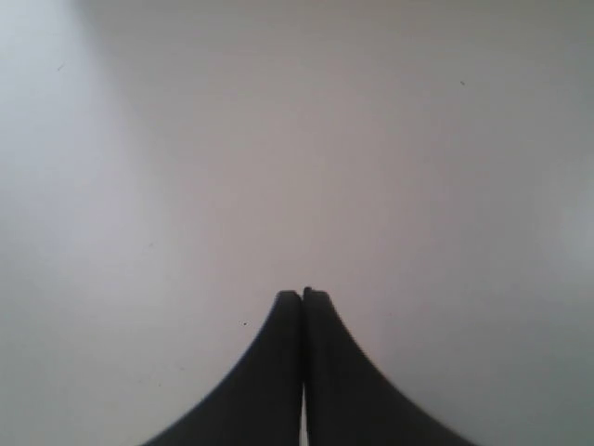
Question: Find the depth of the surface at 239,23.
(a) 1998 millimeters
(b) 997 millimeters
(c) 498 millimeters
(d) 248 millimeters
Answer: c

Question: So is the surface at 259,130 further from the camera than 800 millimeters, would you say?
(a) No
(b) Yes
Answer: a

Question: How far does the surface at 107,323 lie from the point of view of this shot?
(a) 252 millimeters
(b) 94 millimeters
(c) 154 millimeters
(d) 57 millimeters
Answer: a

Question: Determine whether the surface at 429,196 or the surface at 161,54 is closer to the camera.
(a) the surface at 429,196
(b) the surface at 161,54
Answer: a

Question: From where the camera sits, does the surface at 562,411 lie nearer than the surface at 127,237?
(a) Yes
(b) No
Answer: a

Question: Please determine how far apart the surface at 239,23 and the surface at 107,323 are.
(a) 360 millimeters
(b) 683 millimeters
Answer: a

